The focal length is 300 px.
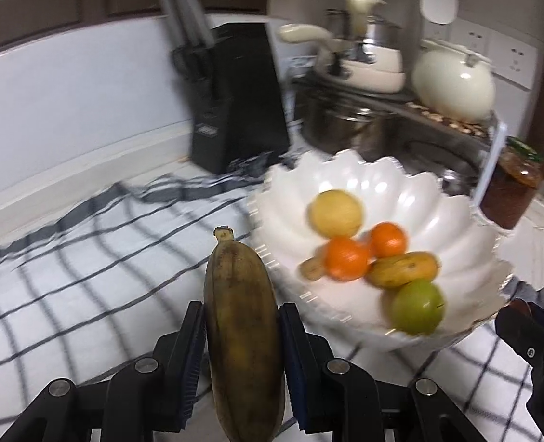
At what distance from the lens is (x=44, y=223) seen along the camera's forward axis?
324mm

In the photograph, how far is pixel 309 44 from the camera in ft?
1.758

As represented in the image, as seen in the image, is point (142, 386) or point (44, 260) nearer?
point (142, 386)

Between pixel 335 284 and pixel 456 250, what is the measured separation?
172 millimetres

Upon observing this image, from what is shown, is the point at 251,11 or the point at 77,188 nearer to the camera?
the point at 77,188

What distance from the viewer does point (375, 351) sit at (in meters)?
0.235

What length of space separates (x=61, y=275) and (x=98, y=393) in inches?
10.98

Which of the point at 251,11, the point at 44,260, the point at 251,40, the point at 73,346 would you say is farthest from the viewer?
the point at 251,11

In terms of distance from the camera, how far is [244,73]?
0.376m

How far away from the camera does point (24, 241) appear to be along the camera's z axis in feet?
0.960

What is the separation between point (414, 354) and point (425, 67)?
445 millimetres

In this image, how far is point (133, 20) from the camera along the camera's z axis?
0.326 meters

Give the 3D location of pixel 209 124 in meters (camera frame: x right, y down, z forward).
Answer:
(-0.092, -0.146, 0.423)

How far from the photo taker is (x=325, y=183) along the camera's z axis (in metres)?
0.379

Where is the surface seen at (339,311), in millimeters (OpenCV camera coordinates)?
(64, 82, 261)

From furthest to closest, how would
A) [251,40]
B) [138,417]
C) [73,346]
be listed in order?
[251,40] > [73,346] > [138,417]

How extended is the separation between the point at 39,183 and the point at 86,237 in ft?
0.432

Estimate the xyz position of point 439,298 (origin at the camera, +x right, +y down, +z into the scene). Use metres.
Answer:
(0.147, 0.064, 0.221)

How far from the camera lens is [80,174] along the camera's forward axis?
370mm

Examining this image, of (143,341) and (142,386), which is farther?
(143,341)

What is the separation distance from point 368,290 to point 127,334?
233mm

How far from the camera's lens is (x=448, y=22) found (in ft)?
1.198

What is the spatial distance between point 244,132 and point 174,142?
0.426 feet
